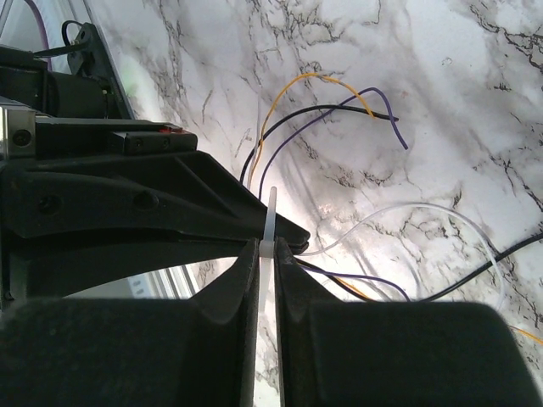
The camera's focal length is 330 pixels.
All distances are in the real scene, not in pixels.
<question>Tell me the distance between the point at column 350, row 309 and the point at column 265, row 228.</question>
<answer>Approximately 12.5 centimeters</answer>
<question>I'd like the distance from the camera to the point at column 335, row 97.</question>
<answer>Approximately 22.9 centimeters</answer>
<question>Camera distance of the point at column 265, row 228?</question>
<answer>Approximately 15.8 centimeters</answer>
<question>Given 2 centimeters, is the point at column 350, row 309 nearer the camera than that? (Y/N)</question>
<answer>N</answer>
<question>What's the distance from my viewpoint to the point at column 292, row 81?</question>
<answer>Approximately 24.7 centimeters</answer>
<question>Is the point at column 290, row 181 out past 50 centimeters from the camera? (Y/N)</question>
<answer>N</answer>
